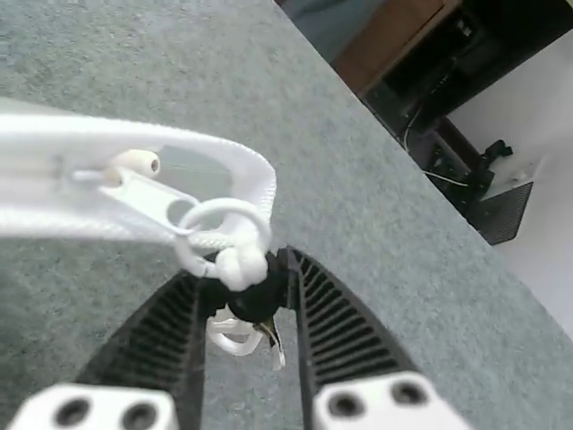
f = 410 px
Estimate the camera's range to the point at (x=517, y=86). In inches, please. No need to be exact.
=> Roughly 59in
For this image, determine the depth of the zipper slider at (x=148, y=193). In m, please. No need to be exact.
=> Roughly 0.11m
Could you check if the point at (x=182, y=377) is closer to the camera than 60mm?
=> No
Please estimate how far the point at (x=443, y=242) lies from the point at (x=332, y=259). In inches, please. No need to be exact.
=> Roughly 6in
